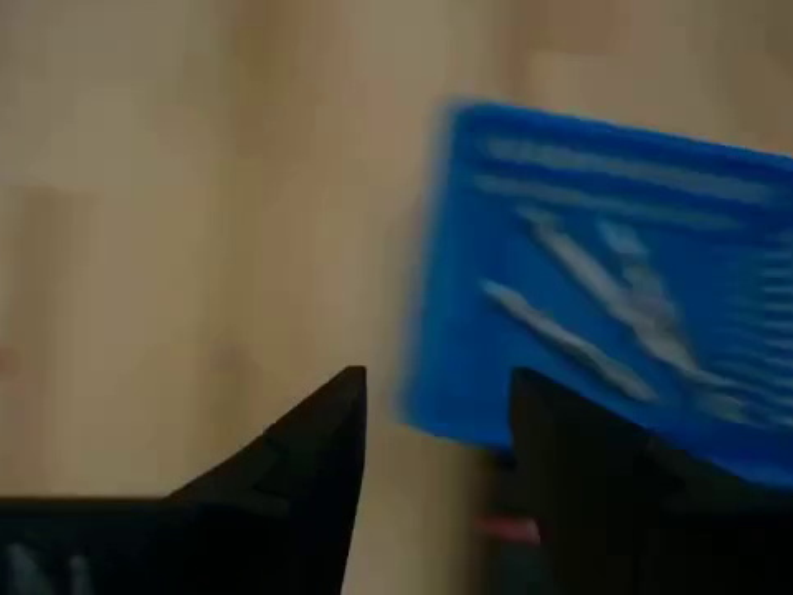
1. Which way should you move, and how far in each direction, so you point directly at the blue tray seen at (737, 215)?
Shift it 12.9cm right and 1.4cm up.
